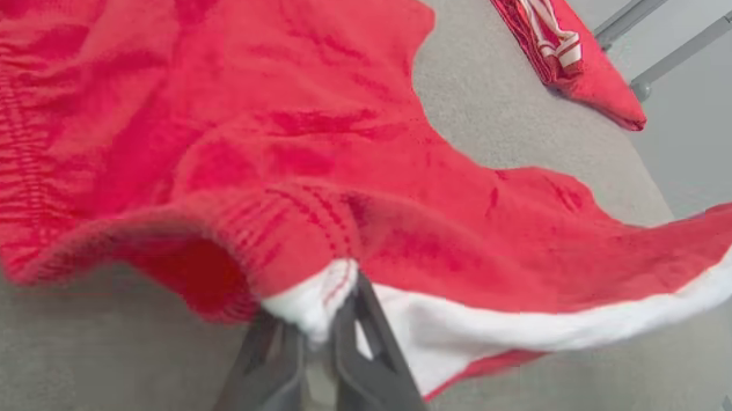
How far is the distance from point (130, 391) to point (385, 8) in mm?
264

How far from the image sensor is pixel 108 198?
16.7 centimetres

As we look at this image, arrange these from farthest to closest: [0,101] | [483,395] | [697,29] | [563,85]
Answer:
[697,29], [563,85], [483,395], [0,101]

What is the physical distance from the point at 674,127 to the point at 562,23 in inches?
34.56

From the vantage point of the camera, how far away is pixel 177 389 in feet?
0.581

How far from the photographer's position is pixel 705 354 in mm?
437

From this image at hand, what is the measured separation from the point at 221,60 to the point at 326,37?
0.073m

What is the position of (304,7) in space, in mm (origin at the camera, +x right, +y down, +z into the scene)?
(-29, -94, 273)

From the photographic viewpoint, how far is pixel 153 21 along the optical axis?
0.199 m

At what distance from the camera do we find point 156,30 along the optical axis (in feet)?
0.651

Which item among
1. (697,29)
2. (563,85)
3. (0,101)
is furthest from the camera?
(697,29)

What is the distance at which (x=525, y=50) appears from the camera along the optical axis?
53.6cm

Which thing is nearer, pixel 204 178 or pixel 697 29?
pixel 204 178

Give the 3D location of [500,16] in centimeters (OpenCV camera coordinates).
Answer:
(12.4, -17.5, 54.0)

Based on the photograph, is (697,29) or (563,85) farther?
(697,29)

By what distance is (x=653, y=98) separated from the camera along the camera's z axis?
1294 mm

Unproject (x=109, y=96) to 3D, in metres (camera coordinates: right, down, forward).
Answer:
(-0.083, -0.036, 0.182)

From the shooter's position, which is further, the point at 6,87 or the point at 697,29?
the point at 697,29

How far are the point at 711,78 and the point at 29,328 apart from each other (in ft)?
4.492

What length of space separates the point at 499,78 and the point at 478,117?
7.7 cm

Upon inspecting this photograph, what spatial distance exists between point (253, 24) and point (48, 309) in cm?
14.5

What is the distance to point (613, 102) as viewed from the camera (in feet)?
1.897

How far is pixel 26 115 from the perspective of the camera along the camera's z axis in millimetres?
163
